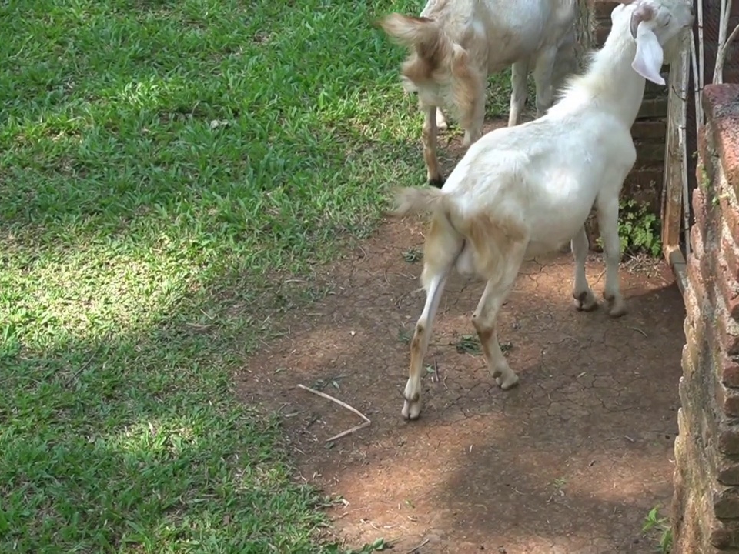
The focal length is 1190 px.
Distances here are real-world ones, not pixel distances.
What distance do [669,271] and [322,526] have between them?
2.25m

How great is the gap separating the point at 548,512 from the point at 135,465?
1.56 metres

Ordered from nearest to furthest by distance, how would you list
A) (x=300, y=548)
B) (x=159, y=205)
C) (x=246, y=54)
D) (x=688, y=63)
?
(x=300, y=548) < (x=688, y=63) < (x=159, y=205) < (x=246, y=54)

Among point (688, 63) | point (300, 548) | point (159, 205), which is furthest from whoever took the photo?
point (159, 205)

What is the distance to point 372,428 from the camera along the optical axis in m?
4.72

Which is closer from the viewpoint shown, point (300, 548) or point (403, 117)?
point (300, 548)

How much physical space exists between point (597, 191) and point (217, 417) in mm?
1799

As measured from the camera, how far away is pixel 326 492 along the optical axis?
438 centimetres

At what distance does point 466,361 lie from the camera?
5084 mm

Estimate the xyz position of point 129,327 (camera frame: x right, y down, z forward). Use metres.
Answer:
(-1.08, 0.23, 5.33)

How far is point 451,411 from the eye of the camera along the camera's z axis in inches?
189

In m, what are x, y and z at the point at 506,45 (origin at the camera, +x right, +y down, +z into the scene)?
(0.68, -1.15, 5.87)

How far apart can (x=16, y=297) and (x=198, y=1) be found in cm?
322

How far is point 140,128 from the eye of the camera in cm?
683

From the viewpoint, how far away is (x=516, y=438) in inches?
181

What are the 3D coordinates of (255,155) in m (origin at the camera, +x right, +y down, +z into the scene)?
(-0.63, -0.67, 6.51)

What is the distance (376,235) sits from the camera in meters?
5.94

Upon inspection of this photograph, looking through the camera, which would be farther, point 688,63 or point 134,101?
point 134,101

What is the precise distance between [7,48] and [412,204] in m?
4.26

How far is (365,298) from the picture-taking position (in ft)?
18.1

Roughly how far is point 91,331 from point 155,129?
1847 mm

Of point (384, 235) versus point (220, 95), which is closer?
point (384, 235)

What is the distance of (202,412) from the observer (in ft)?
15.7
